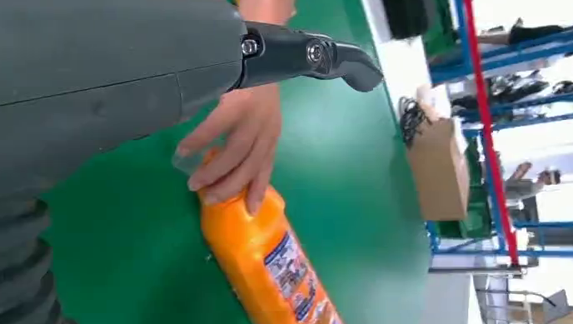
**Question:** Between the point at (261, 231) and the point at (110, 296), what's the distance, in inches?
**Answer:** 5.0 inches.

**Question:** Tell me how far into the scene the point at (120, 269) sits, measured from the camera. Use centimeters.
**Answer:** 26.7 centimeters.

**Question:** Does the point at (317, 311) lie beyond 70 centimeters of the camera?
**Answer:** No.

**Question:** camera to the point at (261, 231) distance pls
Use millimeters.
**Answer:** 319 millimeters.

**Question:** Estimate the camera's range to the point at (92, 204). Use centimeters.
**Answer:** 25.6 centimeters.

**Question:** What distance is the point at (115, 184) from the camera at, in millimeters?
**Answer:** 272 millimeters.

